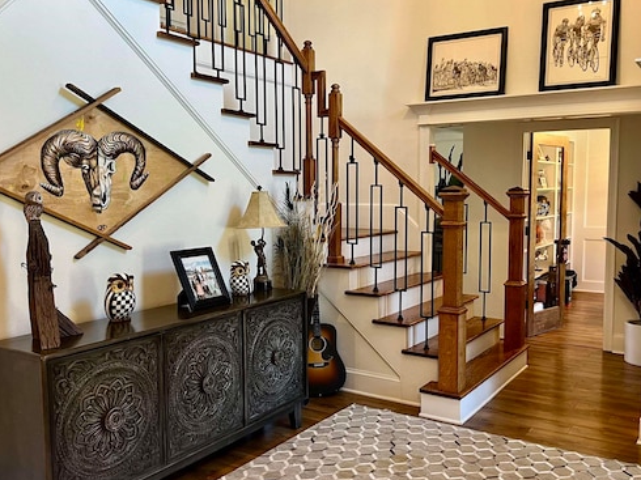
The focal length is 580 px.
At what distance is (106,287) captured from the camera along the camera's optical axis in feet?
9.78

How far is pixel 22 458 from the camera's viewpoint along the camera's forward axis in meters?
2.39

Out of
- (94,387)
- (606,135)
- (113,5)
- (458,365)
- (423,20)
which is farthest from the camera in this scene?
(606,135)

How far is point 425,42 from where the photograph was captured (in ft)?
17.0

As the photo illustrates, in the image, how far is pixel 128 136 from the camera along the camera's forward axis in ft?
10.2

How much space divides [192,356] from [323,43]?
388 centimetres

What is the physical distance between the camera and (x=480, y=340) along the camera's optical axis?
453 centimetres

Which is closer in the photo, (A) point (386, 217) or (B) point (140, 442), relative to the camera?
(B) point (140, 442)

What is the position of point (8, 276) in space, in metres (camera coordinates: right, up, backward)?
(-1.36, -0.16, -2.61)

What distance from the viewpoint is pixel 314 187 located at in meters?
4.30

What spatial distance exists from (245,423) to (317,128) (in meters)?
3.17

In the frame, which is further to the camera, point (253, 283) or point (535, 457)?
point (253, 283)

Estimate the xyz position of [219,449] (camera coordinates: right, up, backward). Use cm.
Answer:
(-53, -109, -305)

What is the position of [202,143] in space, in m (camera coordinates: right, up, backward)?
(-0.71, 0.58, -3.57)

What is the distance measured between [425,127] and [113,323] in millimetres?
3401

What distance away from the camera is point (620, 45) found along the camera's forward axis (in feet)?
14.1

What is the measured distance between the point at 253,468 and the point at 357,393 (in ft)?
4.23

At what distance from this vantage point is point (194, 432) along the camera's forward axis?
2906 millimetres

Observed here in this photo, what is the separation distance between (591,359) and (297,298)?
3052mm

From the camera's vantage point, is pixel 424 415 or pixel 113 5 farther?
pixel 424 415

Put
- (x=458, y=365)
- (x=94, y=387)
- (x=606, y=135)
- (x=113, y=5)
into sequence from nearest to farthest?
(x=94, y=387) < (x=113, y=5) < (x=458, y=365) < (x=606, y=135)

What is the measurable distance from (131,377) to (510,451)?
2.06m

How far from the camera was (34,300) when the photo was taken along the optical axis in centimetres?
238
